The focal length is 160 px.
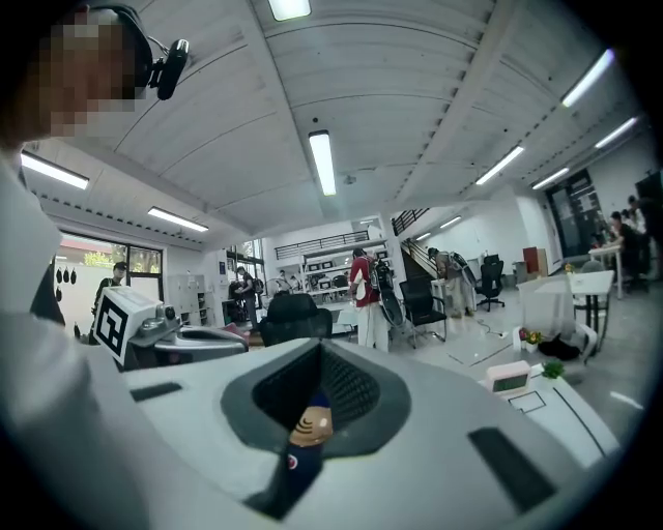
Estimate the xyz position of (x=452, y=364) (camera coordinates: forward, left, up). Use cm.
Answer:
(129.8, -148.2, -115.0)

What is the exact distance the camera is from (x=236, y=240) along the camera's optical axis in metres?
3.783

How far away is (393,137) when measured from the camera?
5.420 feet

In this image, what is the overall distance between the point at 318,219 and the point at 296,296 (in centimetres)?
294.2

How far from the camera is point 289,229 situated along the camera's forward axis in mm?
3768

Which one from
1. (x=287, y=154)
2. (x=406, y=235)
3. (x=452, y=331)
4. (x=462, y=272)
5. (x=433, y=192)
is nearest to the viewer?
(x=287, y=154)

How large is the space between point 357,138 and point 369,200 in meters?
1.888

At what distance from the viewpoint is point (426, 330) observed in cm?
235.5

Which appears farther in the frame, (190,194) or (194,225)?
(194,225)

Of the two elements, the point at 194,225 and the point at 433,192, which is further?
the point at 433,192

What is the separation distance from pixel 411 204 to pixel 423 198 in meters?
0.381

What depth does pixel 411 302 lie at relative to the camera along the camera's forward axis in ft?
7.206

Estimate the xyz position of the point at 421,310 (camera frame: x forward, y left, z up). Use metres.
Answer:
(2.174, -1.551, -0.720)

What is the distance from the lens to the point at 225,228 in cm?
345.8

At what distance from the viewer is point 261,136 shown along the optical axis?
1406 mm

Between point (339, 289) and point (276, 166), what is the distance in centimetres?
240.8

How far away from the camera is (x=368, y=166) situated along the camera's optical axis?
224.5cm

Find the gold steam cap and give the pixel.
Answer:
(309, 423)
